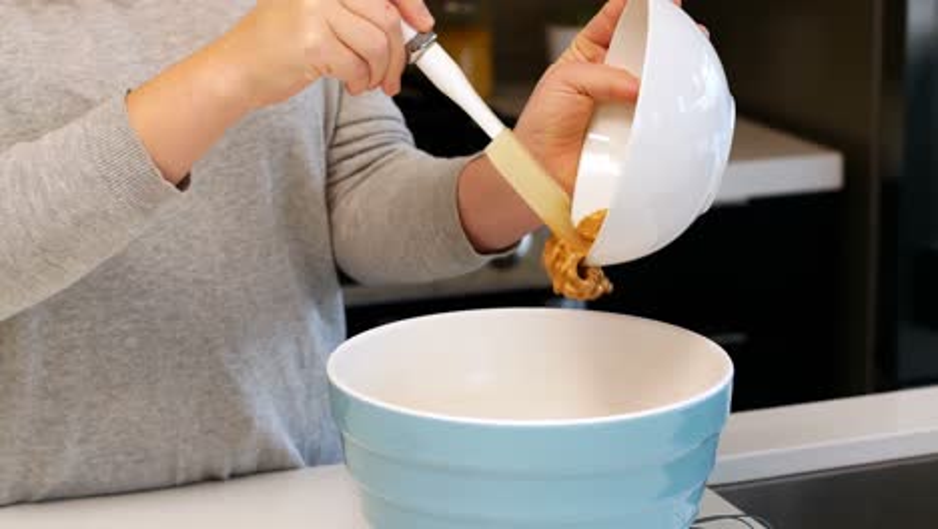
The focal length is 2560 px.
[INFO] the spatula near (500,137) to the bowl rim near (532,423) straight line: 0.8 ft.
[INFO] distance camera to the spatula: 5.4 ft.
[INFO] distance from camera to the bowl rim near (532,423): 5.0 ft.
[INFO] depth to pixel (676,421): 5.0 ft.
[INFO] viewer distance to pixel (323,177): 6.7 ft.
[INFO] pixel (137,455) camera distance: 6.3 ft.
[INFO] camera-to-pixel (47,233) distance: 5.6 ft.
